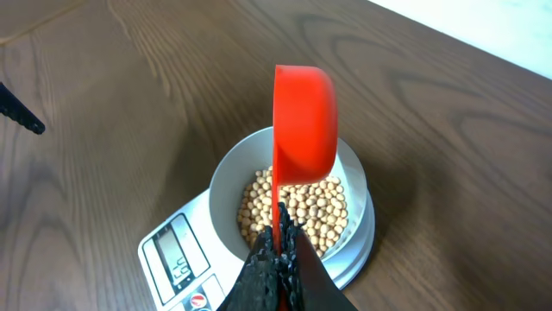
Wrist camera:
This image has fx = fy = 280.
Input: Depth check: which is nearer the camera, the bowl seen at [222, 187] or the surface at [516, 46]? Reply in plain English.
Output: Closer: the bowl seen at [222, 187]
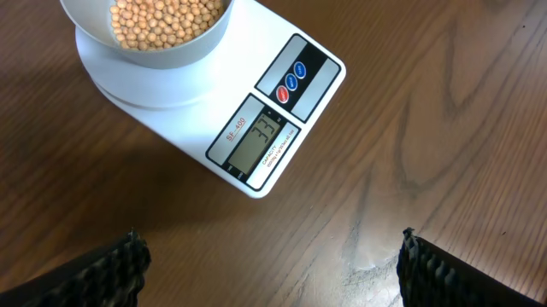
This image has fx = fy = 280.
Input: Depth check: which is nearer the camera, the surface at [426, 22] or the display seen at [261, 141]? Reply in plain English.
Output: Closer: the display seen at [261, 141]
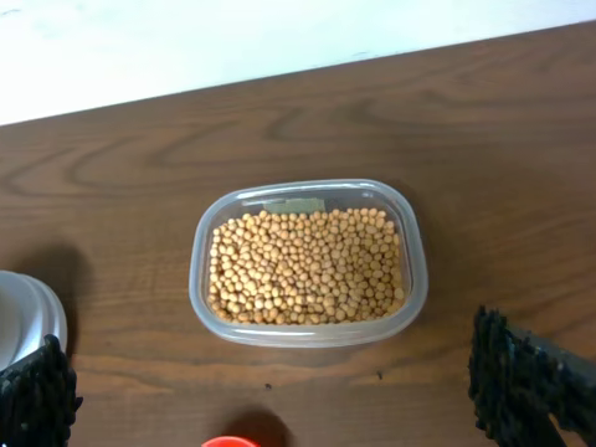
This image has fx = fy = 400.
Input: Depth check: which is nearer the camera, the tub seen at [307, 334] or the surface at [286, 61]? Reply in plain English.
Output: Closer: the tub seen at [307, 334]
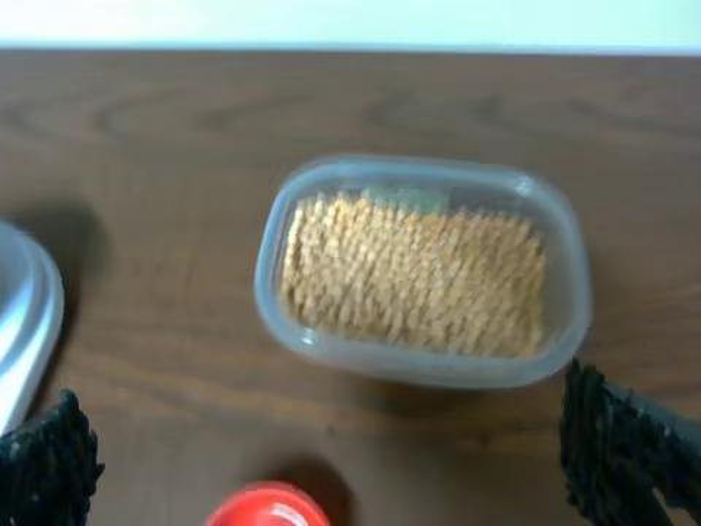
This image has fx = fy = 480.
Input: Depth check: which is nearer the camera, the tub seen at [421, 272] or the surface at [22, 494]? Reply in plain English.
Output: Closer: the surface at [22, 494]
